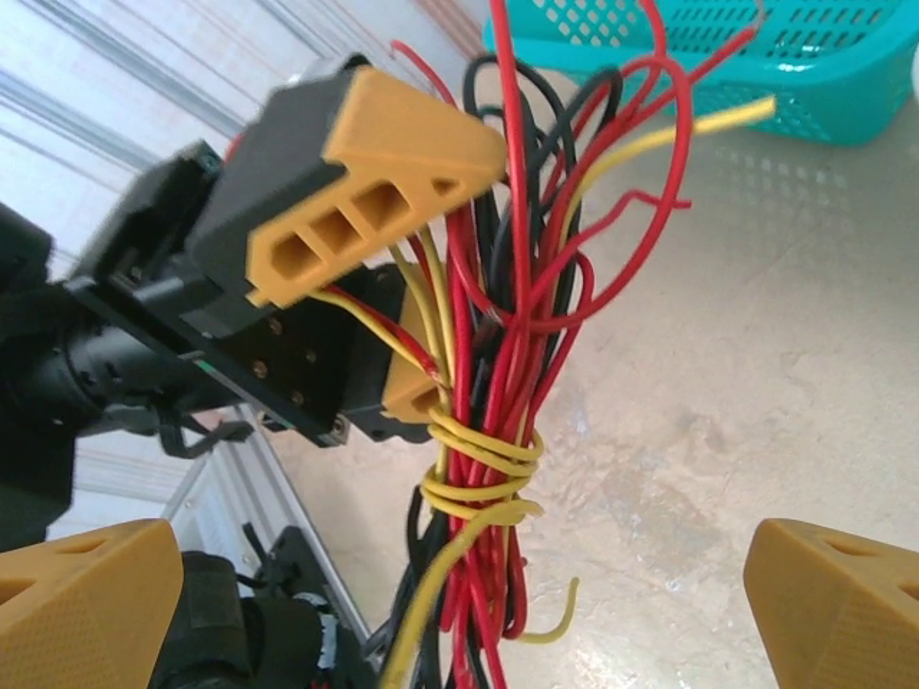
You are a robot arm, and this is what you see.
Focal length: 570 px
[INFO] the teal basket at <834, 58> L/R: right
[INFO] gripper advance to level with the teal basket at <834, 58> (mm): 174
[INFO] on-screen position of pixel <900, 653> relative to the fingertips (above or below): below
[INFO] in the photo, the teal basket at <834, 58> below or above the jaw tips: above
